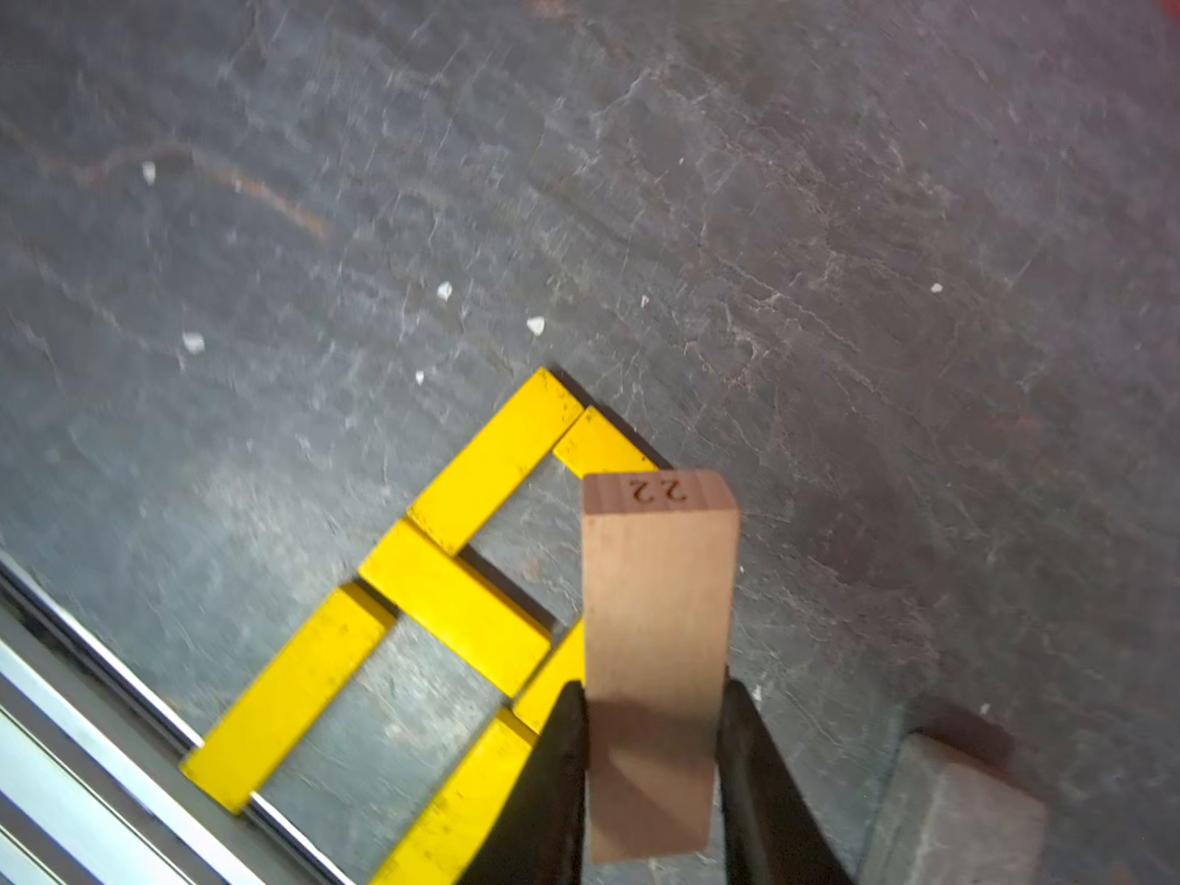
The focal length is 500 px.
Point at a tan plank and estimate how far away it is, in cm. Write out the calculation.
Location: (659, 613)
Edges: (585, 665), (726, 667)
Span in the image = √((726 − 585)² + (667 − 665)²) = 141 px
True span ≈ 2.5 cm
Depth = focal length × true span / span in the image = 500 × 2.5 / 141 = 8.9 cm
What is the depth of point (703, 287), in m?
0.283
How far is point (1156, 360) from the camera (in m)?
0.330
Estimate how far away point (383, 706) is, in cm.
23.6
